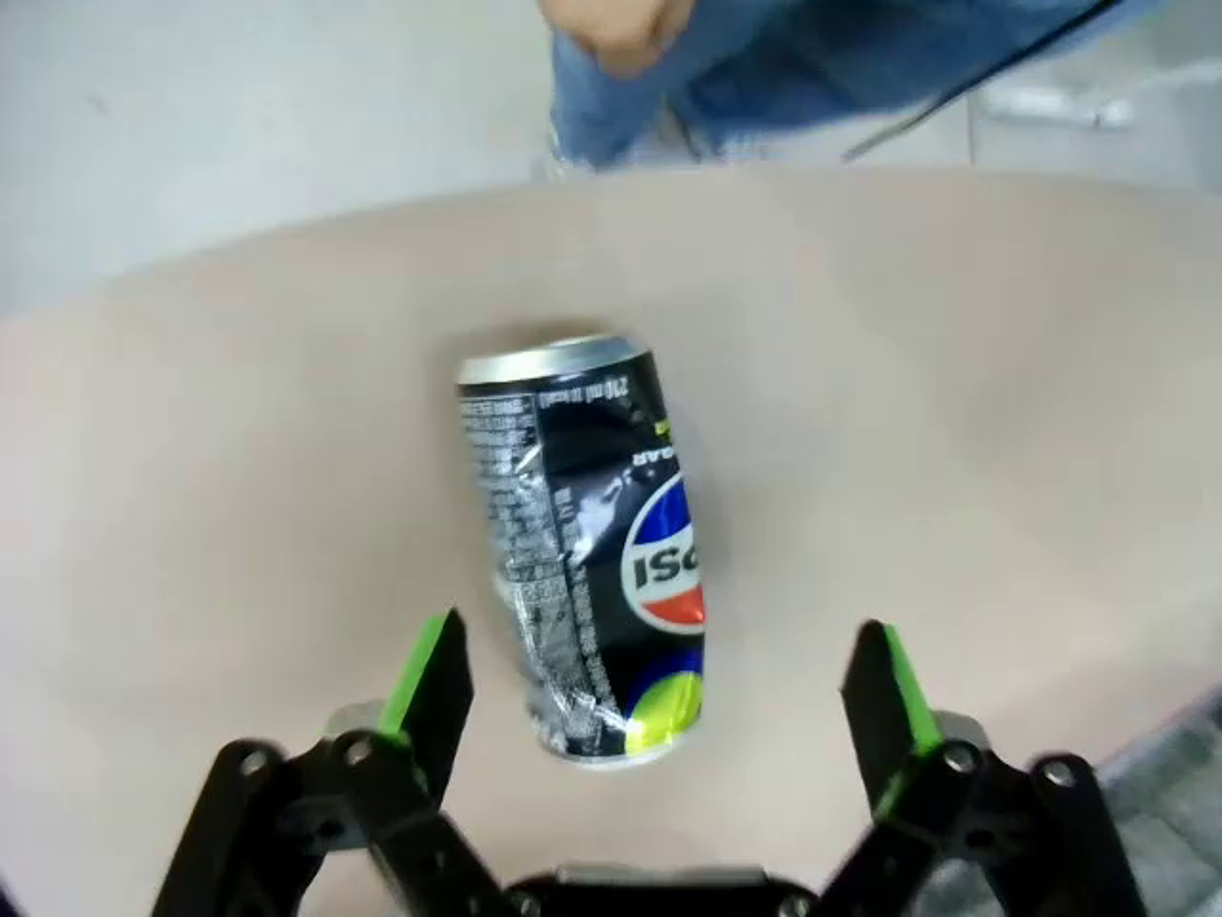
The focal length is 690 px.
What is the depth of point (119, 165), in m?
0.835
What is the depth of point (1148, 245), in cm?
22.7
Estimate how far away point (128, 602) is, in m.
0.197
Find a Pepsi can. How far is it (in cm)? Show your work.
Location: (583, 545)
Opposite edges: (490, 573), (694, 531)
Apparent size = √((694 − 490)² + (573 − 531)²) = 208 px
Real size ≈ 5.5 cm
Depth = focal length × real size ÷ apparent size = 690 × 5.5 ÷ 208 = 18.2 cm
